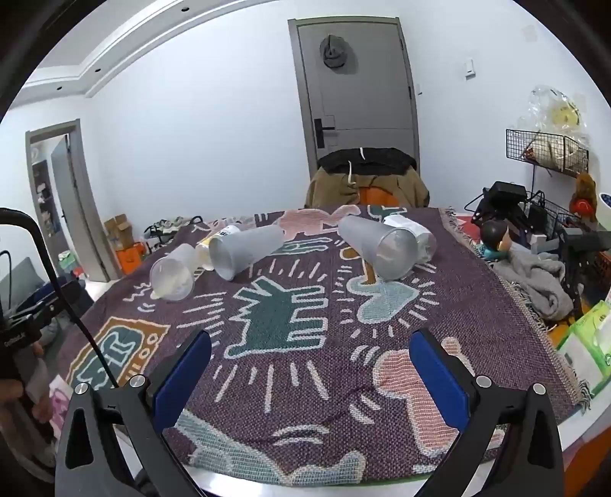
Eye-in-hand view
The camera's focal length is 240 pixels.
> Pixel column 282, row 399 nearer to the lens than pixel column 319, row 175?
yep
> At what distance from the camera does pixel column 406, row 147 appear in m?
1.586 m
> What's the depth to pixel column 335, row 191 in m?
1.128 m
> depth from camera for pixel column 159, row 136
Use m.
1.598 m
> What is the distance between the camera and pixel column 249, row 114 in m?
1.537 m
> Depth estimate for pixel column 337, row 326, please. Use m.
0.297 m
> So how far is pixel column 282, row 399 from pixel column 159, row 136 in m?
2.327 m
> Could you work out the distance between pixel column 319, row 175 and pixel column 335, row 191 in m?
0.118 m
